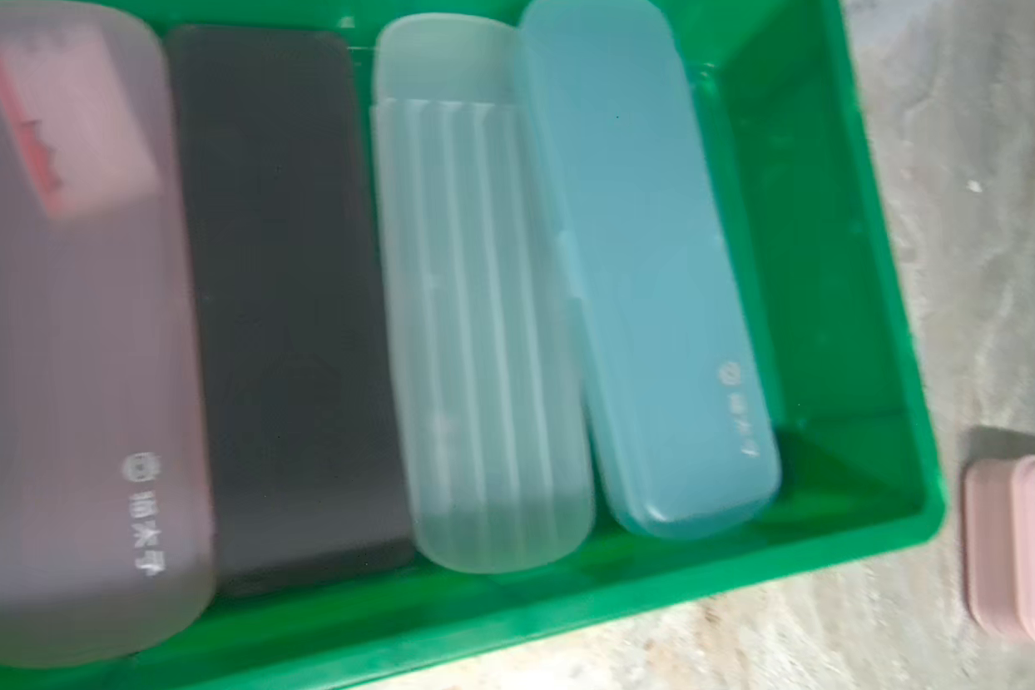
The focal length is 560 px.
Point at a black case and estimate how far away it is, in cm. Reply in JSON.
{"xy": [304, 455], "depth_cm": 19.8}
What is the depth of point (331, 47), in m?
0.219
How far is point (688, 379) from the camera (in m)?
0.227
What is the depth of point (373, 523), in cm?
20.1
